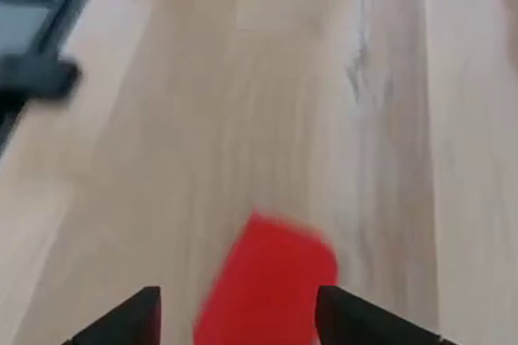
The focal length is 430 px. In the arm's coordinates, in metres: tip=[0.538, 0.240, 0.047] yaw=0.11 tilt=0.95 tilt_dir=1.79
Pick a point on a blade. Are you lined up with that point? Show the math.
Blade: at (267, 307)
Spot straight below the gripper: (245, 343)
Error right in the image ≈ 0.007 m
Error up in the image ≈ 0.011 m
Image right, in the arm's axes = (cos(yaw), sin(yaw)) = (cos(0.11), sin(0.11)) = (0.994, 0.110)
Image up, in the arm's axes = (-sin(yaw), cos(yaw)) = (-0.110, 0.994)
Move = error right × image right + error up × image up = 0.007 × (0.994, 0.110) + 0.011 × (-0.110, 0.994) = (0.006, 0.012) m
New position = tip + move = (0.538, 0.240) + (0.006, 0.012) = (0.544, 0.252) m
Length of the move = √(0.006² + 0.012²) = 0.013 m
Lined up (within 0.02 m)? 0.013 < 0.02, so yes
